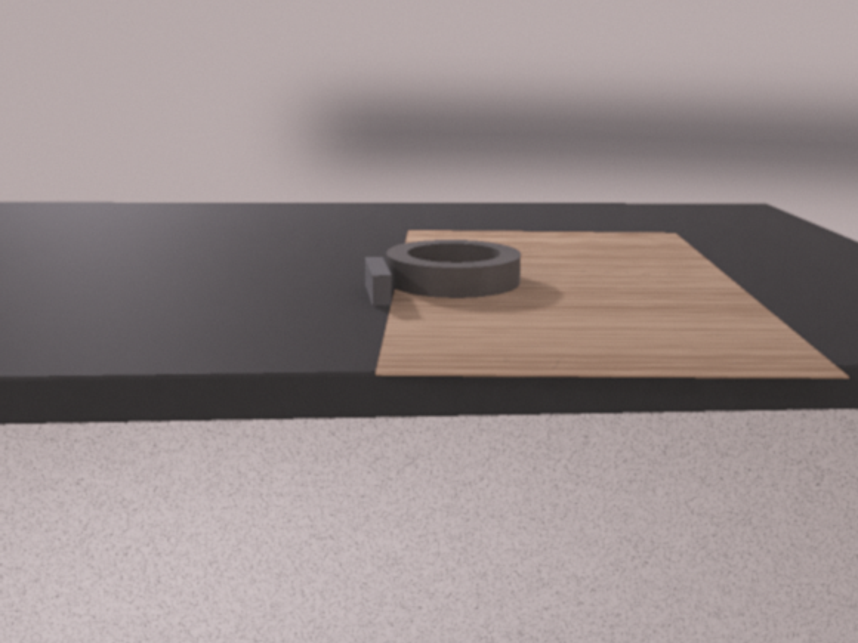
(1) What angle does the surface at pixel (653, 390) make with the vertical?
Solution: About 0 deg.
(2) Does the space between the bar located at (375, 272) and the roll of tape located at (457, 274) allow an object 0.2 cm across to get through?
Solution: Yes.
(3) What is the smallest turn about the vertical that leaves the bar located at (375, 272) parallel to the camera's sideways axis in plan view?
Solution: About 81 deg.
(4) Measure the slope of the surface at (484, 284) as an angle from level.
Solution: About 90 deg.
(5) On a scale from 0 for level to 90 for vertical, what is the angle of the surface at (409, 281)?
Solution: About 90 deg.
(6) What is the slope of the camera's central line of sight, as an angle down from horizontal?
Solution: About 16 deg.
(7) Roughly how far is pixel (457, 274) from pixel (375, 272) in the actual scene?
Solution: About 6.3 cm.
